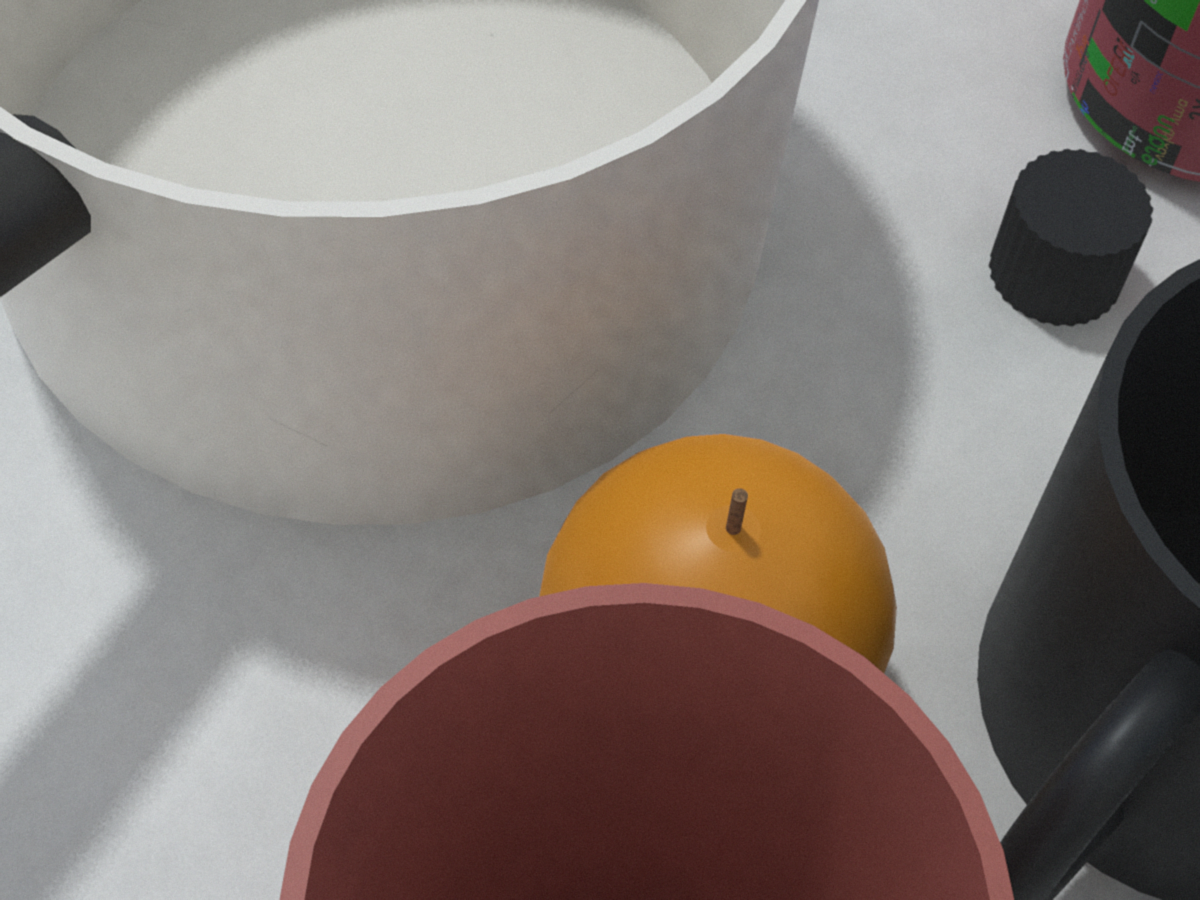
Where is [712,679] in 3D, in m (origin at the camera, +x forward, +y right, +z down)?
(0.262, 0.016, 0.032)

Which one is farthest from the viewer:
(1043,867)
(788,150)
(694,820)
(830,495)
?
(788,150)

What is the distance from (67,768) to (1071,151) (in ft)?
0.767

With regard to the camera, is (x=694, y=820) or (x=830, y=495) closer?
(x=694, y=820)

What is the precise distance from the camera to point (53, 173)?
0.288 metres

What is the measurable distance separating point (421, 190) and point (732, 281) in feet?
0.260

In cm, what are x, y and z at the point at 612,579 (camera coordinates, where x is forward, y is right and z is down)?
(30.1, 0.2, 2.1)

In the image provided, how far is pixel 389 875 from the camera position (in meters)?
0.261

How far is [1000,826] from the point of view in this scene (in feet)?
1.099

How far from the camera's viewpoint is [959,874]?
0.788 ft

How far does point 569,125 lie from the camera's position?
1.365 ft

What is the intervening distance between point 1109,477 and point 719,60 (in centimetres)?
17.5

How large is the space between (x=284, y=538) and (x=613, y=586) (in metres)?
0.125

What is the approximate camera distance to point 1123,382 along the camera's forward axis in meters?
0.309

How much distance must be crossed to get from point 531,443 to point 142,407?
0.235 ft

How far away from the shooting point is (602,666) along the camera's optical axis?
26.2cm

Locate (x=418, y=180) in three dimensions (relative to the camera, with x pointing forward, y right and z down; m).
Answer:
(0.405, -0.039, -0.058)

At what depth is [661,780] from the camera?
28.4 centimetres

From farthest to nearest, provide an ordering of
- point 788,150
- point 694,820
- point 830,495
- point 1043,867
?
1. point 788,150
2. point 830,495
3. point 694,820
4. point 1043,867

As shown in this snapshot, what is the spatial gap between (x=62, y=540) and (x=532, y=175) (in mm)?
130

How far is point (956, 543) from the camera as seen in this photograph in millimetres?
366

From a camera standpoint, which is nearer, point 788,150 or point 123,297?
point 123,297
